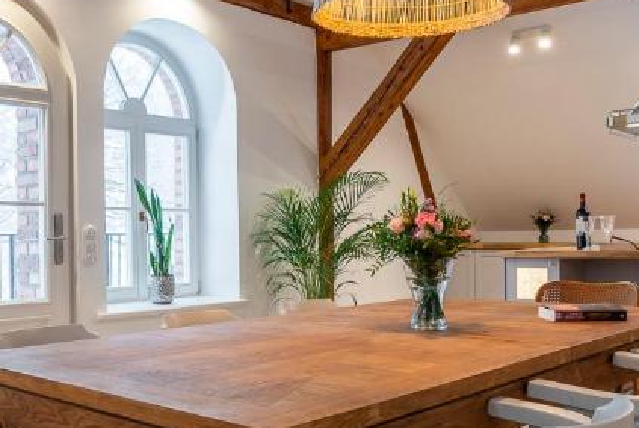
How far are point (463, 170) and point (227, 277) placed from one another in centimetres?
300

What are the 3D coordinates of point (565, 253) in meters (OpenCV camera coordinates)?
(1.41, 0.24, 4.69)

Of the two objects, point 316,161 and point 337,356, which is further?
point 316,161

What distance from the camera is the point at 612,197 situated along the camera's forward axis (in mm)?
6979

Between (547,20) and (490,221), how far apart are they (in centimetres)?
242

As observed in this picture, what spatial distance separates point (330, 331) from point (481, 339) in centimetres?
45

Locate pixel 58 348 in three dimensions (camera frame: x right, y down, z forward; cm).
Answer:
(-68, 35, 196)

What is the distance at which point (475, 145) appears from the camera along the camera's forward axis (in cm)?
719

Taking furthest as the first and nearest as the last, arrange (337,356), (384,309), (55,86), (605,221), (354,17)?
(605,221)
(55,86)
(384,309)
(354,17)
(337,356)

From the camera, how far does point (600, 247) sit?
4.78 meters

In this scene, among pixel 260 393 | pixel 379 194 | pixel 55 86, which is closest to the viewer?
pixel 260 393

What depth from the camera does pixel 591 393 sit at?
1.73 metres

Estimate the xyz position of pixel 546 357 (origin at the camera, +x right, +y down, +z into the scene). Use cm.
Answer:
(53, 34, 190)

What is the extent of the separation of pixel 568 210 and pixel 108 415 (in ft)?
21.1

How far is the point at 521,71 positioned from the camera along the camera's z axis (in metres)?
6.36

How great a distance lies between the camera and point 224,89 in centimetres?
538

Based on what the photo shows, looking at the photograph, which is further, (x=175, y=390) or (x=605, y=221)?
(x=605, y=221)

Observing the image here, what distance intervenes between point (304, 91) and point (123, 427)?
4.72m

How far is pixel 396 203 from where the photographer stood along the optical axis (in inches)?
286

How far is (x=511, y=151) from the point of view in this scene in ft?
23.2

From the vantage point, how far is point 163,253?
16.2 feet

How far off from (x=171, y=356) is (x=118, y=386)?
390 millimetres

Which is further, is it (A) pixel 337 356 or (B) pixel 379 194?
(B) pixel 379 194
